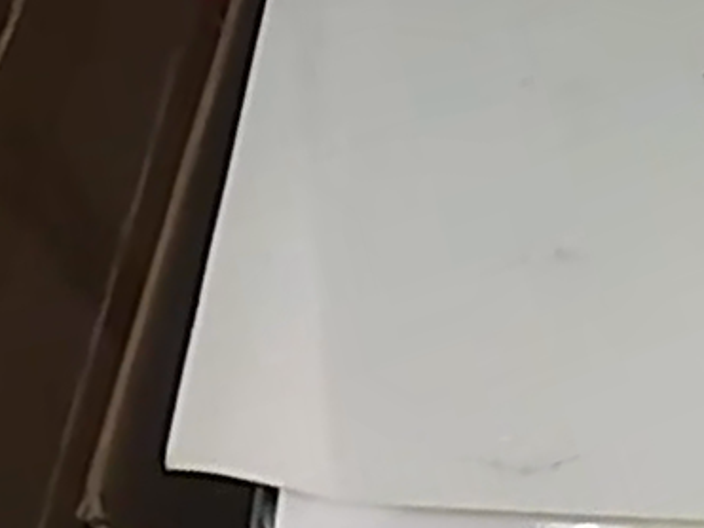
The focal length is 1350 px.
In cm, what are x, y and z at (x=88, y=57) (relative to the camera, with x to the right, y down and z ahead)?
(-15.8, -12.5, 82.6)

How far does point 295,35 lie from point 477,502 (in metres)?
0.178

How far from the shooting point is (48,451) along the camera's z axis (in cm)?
84.0

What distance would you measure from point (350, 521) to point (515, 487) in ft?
0.144

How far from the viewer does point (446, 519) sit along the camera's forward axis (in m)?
0.359

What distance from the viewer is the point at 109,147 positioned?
2.748 feet

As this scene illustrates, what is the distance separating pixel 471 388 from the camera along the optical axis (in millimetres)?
379

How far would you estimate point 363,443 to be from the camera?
37.0 cm

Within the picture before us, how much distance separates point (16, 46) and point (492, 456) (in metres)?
0.522

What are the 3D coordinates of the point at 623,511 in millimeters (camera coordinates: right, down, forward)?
(71, 65, 355)

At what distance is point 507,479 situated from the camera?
1.187 feet

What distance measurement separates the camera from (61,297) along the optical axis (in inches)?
33.31

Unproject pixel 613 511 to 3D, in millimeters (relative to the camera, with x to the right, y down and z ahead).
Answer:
(69, 65, 355)

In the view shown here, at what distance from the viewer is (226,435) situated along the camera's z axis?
1.206 ft

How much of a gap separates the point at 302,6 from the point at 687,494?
8.44 inches

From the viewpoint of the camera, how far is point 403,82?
17.46 inches
